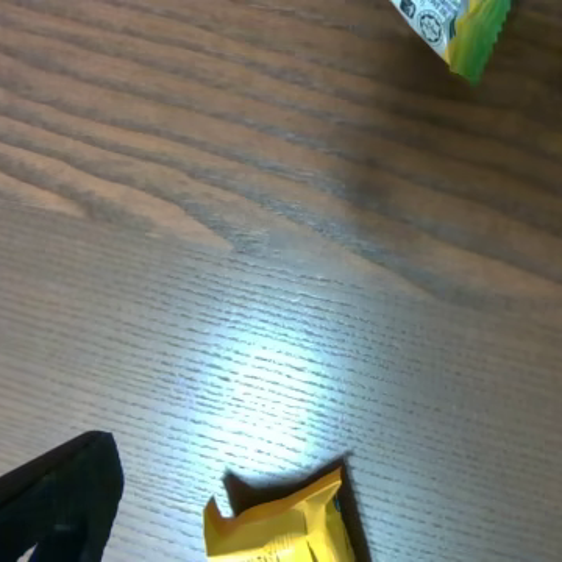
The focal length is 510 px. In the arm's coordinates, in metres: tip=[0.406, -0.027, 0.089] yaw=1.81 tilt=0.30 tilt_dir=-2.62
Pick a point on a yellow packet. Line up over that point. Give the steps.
Yellow packet: pixel (291, 529)
Going straight down, the gripper lands at: (369, 327)
Offset right in the picture ≈ -0.027 m
Offset up in the picture ≈ -0.072 m
Picture right, in the arm's axes = (cos(yaw), sin(yaw)) = (cos(1.81), sin(1.81)) = (-0.237, 0.972)
Picture up, in the arm's axes = (-sin(yaw), cos(yaw)) = (-0.972, -0.237)
Move = offset right × picture right + offset up × picture up = -0.027 × (-0.237, 0.972) + (-0.072) × (-0.972, -0.237) = (0.076, -0.009) m
Target = tip + move = (0.406, -0.027) + (0.076, -0.009) = (0.482, -0.036) m
Distance to move = √(0.076² + (-0.009)²) = 0.077 m
Lined up before moving (within 0.02 m)? 0.077 ≥ 0.02, so no
